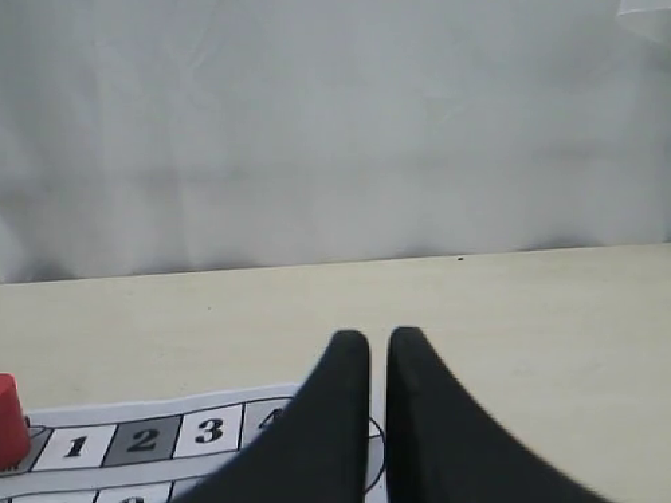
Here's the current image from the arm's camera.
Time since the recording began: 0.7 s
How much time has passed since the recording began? 0.7 seconds have passed since the recording began.
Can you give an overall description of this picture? A pale tabletop stands in front of a plain grey-white backdrop. Two dark gripper fingers reach in from the bottom, next to a sheet printed with numbered squares. Part of a red object shows at the left edge.
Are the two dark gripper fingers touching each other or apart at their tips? Their tips are apart, with a narrow gap between them.
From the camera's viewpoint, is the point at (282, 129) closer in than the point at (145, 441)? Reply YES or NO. NO
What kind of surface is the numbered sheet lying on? It is lying on a pale, light wood-coloured tabletop.
